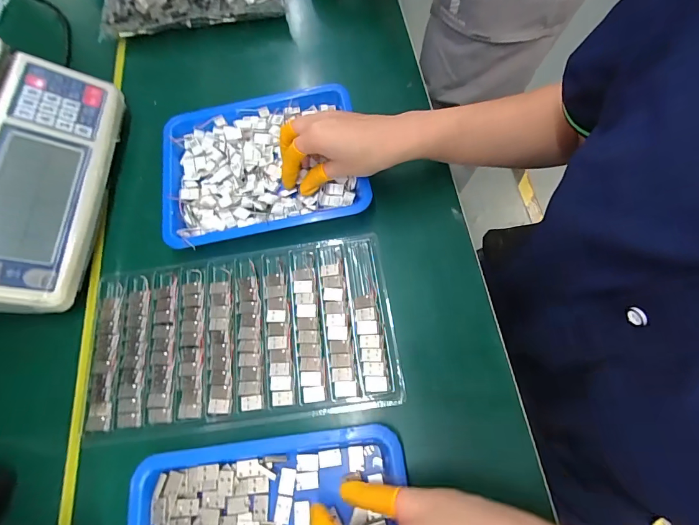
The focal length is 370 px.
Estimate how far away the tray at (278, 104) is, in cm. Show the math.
Edge pixels: (162, 221), (369, 179)
Actual span: about 23.0 cm
Span in the image = sqrt((369 - 162)^2 + (221 - 179)^2) = 211 px
Distance from the camera = focal length * actual span / span in the image = 370 * 23.0 / 211 = 40.3 cm
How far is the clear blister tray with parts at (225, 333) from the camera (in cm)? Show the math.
Edge pixels: (91, 361), (393, 323)
Actual span: about 28.9 cm
Span in the image = sqrt((393 - 91)^2 + (361 - 323)^2) = 304 px
Distance from the camera = focal length * actual span / span in the image = 370 * 28.9 / 304 = 35.2 cm
